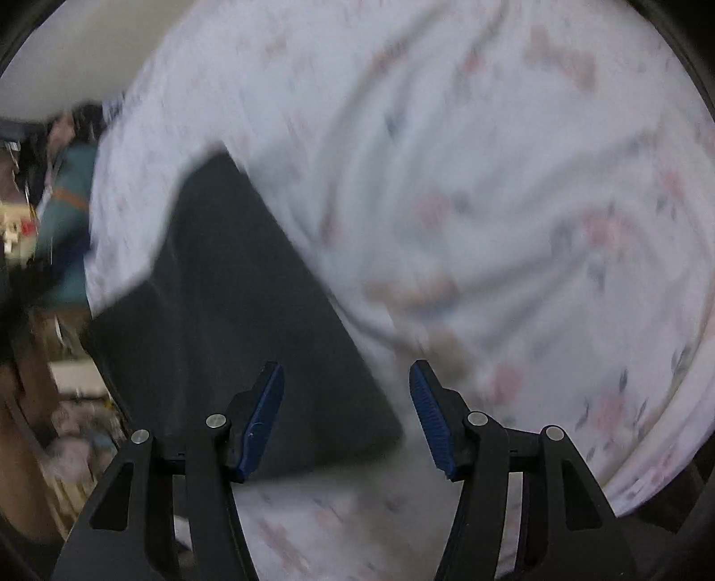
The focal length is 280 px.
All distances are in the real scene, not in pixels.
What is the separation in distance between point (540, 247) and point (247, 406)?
14.2 cm

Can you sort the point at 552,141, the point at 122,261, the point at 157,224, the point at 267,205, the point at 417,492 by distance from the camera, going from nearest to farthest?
the point at 552,141
the point at 417,492
the point at 267,205
the point at 157,224
the point at 122,261

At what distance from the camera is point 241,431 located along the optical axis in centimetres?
7.1

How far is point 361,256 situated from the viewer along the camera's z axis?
0.156 metres

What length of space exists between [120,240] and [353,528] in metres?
0.589

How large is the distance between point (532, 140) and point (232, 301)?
0.203m

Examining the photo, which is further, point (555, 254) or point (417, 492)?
point (417, 492)

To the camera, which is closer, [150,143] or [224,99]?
[224,99]

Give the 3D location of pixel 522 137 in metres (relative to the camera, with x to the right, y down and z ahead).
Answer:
(0.092, -0.085, 0.105)

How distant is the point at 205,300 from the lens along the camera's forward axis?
0.174 meters

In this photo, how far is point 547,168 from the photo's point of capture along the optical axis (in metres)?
0.100

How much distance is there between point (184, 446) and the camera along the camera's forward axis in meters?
0.062

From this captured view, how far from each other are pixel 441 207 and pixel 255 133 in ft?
0.600

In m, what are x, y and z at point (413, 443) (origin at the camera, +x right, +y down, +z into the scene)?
(0.038, 0.085, 0.141)

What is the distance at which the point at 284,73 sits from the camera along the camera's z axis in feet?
0.634

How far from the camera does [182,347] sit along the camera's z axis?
177mm

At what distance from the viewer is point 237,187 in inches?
7.15
